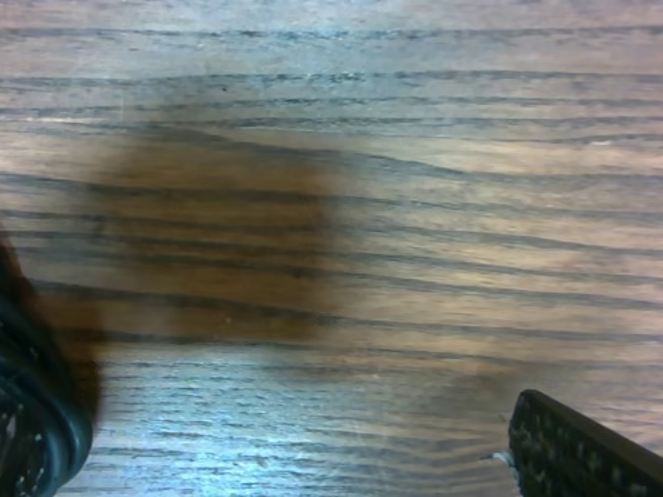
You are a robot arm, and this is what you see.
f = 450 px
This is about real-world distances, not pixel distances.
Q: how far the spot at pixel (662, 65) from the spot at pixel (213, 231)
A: Approximately 10.4 cm
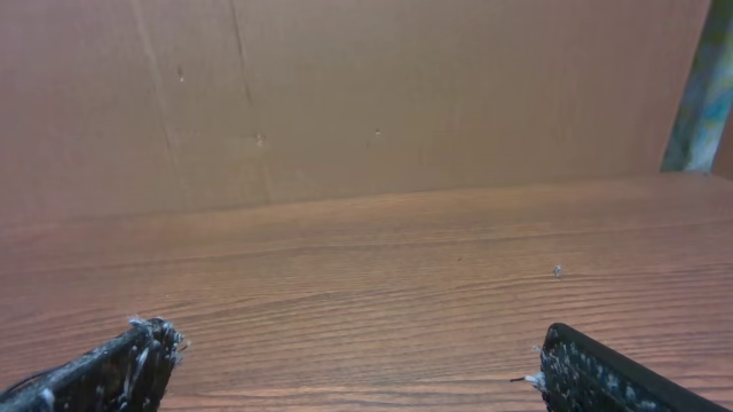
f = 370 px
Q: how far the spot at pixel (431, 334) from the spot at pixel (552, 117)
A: Approximately 43.2 cm
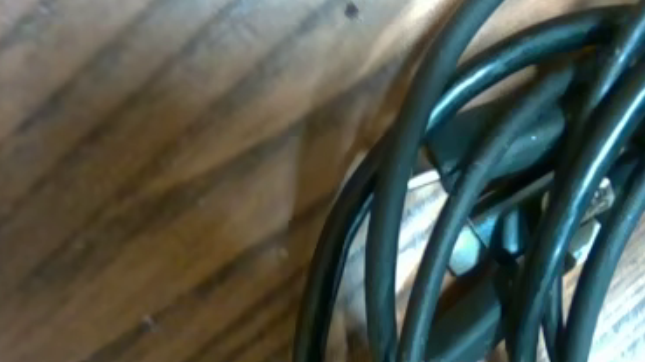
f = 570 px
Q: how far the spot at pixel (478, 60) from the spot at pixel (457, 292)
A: Approximately 3.7 cm
